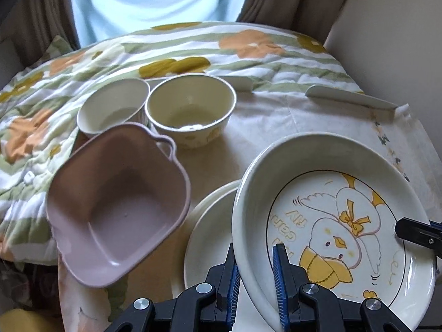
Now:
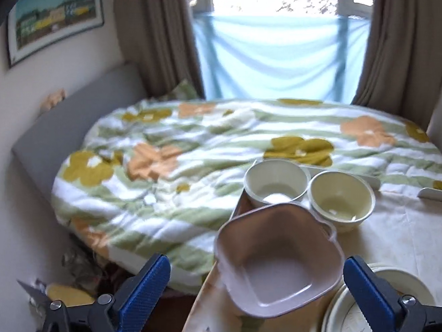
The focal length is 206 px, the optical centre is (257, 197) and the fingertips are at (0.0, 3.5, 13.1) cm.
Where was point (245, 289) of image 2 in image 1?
[95, 249]
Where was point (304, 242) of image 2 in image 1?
[147, 169]
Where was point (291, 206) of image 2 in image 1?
[124, 128]
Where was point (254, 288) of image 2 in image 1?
[105, 245]
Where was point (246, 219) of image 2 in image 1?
[75, 161]
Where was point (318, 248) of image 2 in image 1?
[161, 172]
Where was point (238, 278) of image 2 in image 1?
[85, 239]
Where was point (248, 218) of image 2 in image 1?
[78, 159]
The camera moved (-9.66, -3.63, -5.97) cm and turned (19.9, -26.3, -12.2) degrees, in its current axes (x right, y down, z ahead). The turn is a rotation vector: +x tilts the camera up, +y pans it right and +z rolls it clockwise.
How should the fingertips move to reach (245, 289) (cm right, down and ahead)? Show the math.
Same point in image 1: (95, 249)
Lens distortion: too large to triangulate
Depth ≈ 29.6 cm
Right of the camera ≈ -1.8 cm
Down from the camera ≈ 14.2 cm
Offset = (right, down, depth) - fingertips = (-1.8, 14.2, 29.6) - (0.0, 3.5, 13.1) = (-1.8, 10.7, 16.5) cm
Between the fingers? no
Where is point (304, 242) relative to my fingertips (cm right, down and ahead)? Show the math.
Same point in image 1: (147, 169)
Lens distortion: too large to triangulate
Depth ≈ 33.8 cm
Right of the camera ≈ 7.8 cm
Down from the camera ≈ 7.6 cm
Offset = (right, down, depth) - fingertips = (7.8, 7.6, 33.8) - (0.0, 3.5, 13.1) = (7.8, 4.1, 20.7) cm
Between the fingers? no
